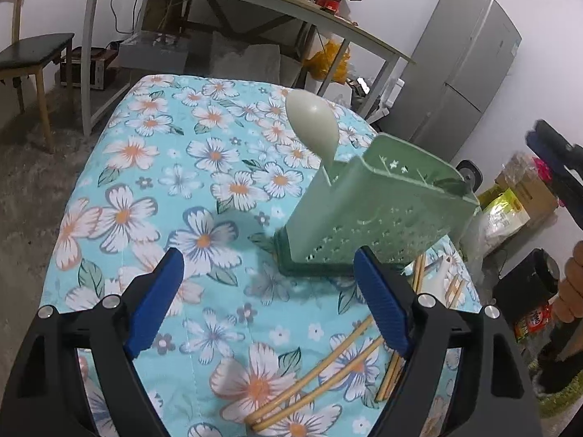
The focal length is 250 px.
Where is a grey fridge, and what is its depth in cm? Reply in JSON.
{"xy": [461, 74], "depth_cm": 136.3}
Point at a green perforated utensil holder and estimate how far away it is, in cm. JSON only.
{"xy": [375, 212], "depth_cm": 18.5}
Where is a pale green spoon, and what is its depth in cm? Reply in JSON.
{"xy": [311, 122], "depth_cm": 18.7}
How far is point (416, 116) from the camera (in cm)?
176.5
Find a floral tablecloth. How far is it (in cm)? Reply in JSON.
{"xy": [184, 177], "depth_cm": 27.6}
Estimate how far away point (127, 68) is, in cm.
84.4
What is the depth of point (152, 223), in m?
0.218
